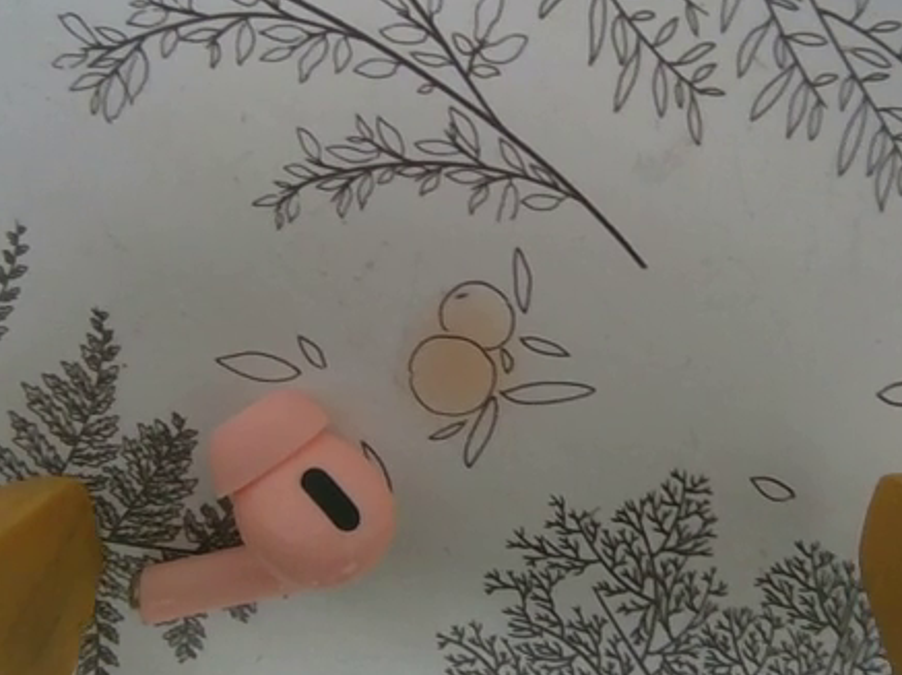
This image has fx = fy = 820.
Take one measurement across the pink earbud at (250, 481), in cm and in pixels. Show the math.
Physical size ~ 2.1 cm
Opposite edges: (236, 415), (274, 594)
Apparent size = sqrt((274 - 236)**2 + (594 - 415)**2) = 183 px
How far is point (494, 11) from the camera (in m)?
0.089
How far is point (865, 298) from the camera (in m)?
0.095
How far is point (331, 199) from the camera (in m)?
0.091
